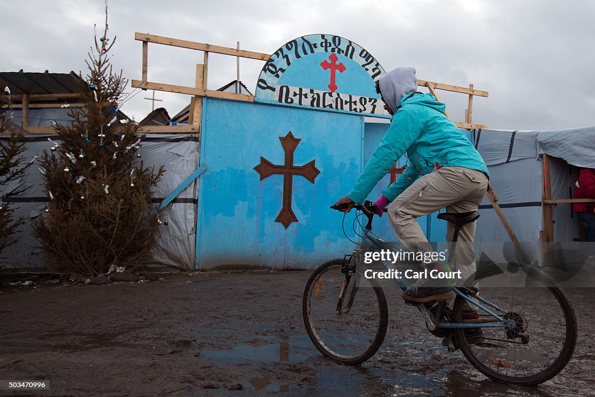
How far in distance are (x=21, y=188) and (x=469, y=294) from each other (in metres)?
7.20

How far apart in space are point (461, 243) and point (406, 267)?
0.42 metres

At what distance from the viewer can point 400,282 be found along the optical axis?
3352 mm

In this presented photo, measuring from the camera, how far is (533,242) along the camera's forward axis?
9.33 m

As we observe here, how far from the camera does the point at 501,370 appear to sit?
3057 mm

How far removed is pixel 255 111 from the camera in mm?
8281

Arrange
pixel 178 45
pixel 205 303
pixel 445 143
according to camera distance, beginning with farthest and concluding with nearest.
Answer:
pixel 178 45 > pixel 205 303 > pixel 445 143

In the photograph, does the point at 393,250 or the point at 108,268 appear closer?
the point at 393,250

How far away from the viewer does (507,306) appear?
121 inches

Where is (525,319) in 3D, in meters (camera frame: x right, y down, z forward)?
(1.40, 0.74, 3.01)

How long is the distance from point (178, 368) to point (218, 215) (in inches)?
191

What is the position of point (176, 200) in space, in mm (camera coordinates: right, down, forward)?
(-1915, 37, 7785)

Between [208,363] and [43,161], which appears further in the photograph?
[43,161]

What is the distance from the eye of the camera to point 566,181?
942 cm

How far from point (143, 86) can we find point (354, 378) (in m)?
5.90

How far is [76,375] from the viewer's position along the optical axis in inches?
120

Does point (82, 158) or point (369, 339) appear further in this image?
point (82, 158)

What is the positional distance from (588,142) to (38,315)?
27.9 feet

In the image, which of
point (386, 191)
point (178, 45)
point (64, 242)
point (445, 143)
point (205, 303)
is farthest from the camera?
point (178, 45)

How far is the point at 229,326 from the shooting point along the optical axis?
4.34m

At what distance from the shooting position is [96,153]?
22.5ft

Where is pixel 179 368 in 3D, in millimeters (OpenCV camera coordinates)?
(-763, 1103, 3191)

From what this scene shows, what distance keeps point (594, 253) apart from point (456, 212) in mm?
6839
